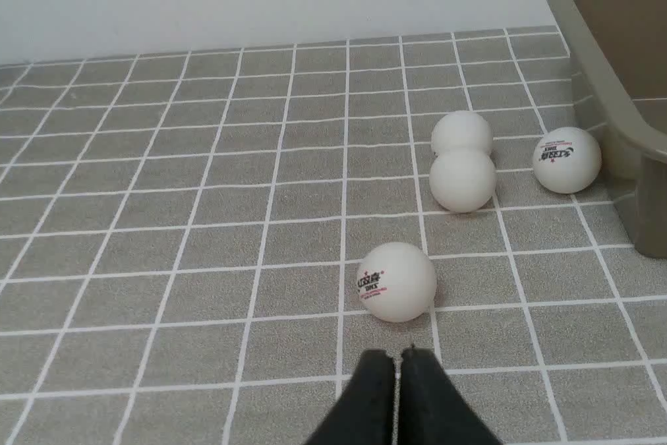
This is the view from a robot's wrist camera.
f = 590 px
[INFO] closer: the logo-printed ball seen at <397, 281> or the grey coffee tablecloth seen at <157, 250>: The logo-printed ball
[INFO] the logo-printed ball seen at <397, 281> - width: 1.6in
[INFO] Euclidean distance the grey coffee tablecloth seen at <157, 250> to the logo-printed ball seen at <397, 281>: 5.8in
